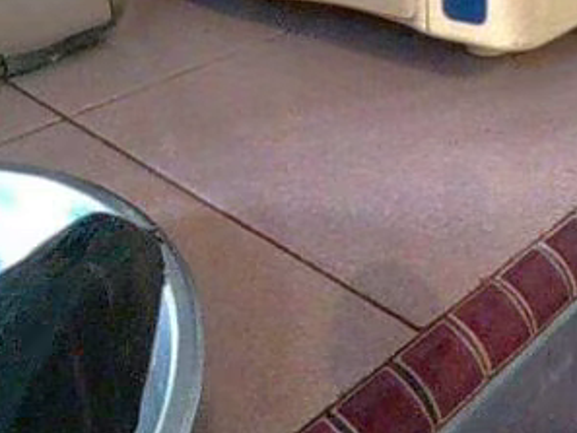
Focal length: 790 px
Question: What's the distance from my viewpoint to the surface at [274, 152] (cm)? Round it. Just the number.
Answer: 26

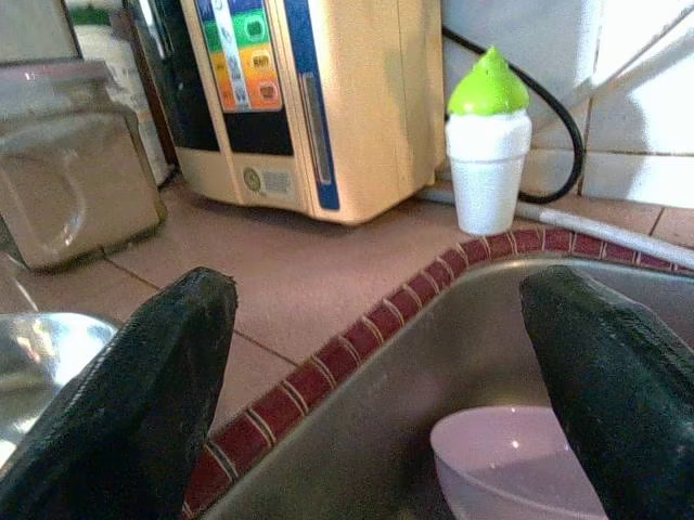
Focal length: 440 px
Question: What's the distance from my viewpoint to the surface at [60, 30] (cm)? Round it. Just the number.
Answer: 31

